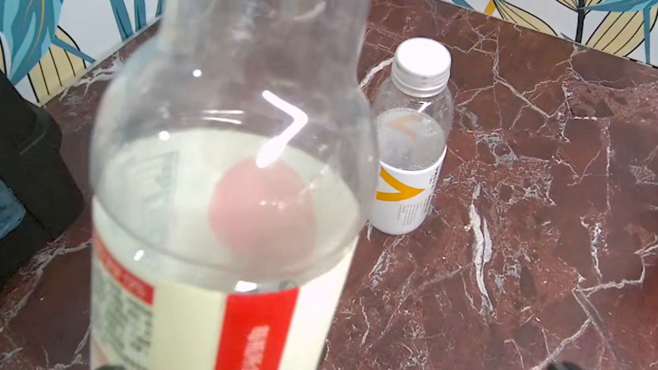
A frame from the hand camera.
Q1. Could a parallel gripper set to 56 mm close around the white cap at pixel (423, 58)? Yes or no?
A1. yes

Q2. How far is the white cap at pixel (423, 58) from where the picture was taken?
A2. 306 mm

